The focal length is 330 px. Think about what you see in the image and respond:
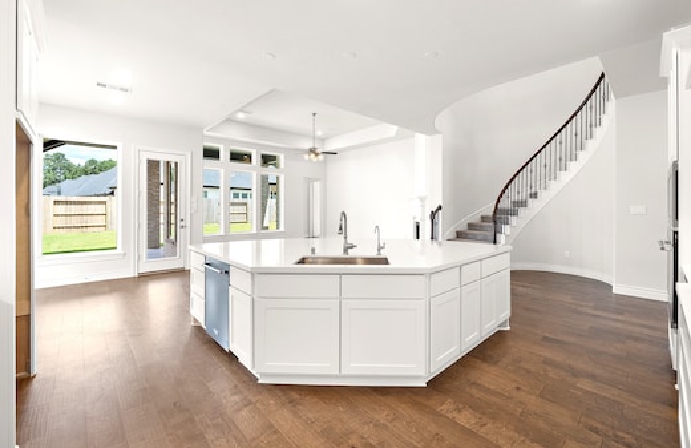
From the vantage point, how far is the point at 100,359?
3.03 metres

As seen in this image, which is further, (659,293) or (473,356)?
(659,293)

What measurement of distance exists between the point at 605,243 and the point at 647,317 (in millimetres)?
2229

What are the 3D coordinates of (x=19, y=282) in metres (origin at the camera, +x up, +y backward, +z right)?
(-0.45, -2.76, -2.57)

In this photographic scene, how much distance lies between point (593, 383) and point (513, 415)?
857 millimetres

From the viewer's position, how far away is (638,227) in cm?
444

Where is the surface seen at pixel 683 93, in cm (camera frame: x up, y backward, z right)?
(88, -205, 228)

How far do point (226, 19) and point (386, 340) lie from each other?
9.24 feet

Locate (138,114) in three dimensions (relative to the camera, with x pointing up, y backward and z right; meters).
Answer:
(1.99, -6.04, -3.71)

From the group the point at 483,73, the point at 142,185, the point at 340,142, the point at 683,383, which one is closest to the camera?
the point at 683,383

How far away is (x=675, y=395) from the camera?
88.4 inches

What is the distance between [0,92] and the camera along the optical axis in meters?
1.79

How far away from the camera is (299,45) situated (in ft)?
10.0

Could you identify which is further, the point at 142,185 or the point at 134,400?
the point at 142,185

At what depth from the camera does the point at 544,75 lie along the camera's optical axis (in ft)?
21.5

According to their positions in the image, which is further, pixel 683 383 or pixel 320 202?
pixel 320 202

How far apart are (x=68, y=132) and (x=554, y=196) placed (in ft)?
28.6

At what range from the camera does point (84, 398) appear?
2.45m

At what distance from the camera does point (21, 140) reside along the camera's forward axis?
262 cm

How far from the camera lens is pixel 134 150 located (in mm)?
6299

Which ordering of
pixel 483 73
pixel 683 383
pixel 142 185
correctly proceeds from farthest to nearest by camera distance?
1. pixel 142 185
2. pixel 483 73
3. pixel 683 383

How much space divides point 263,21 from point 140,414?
2.98m

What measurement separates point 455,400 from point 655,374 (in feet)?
5.61
